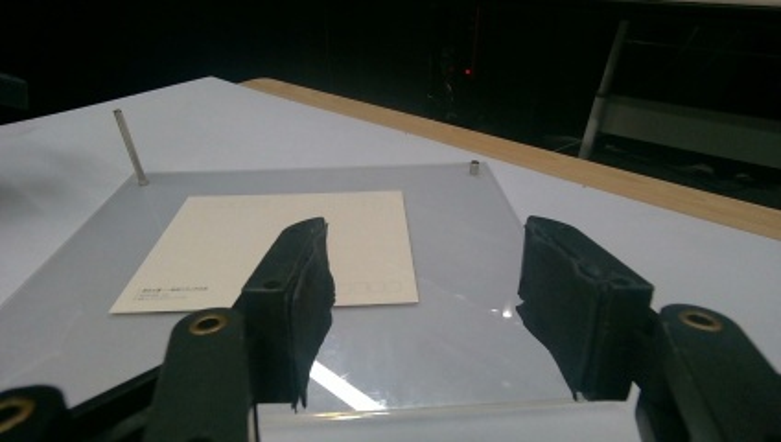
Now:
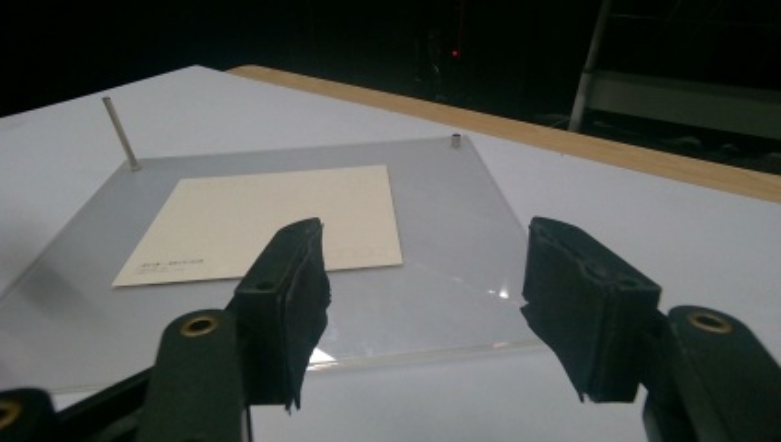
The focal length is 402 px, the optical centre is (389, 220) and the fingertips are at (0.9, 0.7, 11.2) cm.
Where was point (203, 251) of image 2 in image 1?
[208, 277]
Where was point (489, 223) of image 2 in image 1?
[509, 260]
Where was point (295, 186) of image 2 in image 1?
[307, 210]
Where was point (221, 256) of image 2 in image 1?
[227, 284]
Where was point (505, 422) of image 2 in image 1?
out of view
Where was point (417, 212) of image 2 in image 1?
[434, 244]
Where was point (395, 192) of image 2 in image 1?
[410, 221]
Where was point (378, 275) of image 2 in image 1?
[392, 312]
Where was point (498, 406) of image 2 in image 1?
out of view
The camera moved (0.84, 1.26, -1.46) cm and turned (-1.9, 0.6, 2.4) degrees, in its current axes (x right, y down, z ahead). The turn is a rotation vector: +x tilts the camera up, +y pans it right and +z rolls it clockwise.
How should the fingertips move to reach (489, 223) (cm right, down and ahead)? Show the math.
In image 1: (509, 260)
Lens distortion: small
Corrected for the turn = (509, 260) rotated by (1.9, -0.6, -2.4) degrees = (505, 242)
Disparity in y = 242 − 223 = 19 px
Pixels from centre = 242 − 220 = 22 px
Depth = (focal length × move down − pixels from centre × move ahead) / disparity = (402 × 1.26 − 22 × (-1.46)) / 19 = (506.52 − (-32.12)) / 19 = 538.64 / 19 = 28.3 cm
Right of the camera = (x − centre x) × depth / focal length = (489 − 389) × 28.3 / 402 = 7.0 cm
Down from the camera = (y − centre y) × depth / focal length = (223 − 220) × 28.3 / 402 = 0.2 cm
From the fingertips = (right, down, depth) − fingertips = (7.0, 0.2, 28.3) − (0.9, 0.7, 11.2) = (6.1, -0.5, 17.1) cm
Would the fingertips close on that exact spot? no
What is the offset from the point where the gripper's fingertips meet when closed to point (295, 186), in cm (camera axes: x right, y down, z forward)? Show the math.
In image 1: (307, 210)
Lens distortion: small
Corrected for the turn = (307, 210) rotated by (1.9, -0.6, -2.4) degrees = (302, 200)
Disparity in y = 200 − 186 = 14 px
Pixels from centre = 200 − 220 = -20 px
Depth = (focal length × move down − pixels from centre × move ahead) / disparity = (402 × 1.26 − (-20) × (-1.46)) / 14 = (506.52 − 29.2) / 14 = 477.32 / 14 = 34.1 cm
Right of the camera = (x − centre x) × depth / focal length = (295 − 389) × 34.1 / 402 = -8.0 cm
Down from the camera = (y − centre y) × depth / focal length = (186 − 220) × 34.1 / 402 = -2.9 cm
From the fingertips = (right, down, depth) − fingertips = (-8.0, -2.9, 34.1) − (0.9, 0.7, 11.2) = (-8.9, -3.6, 22.9) cm
Would the fingertips close on that exact spot? no
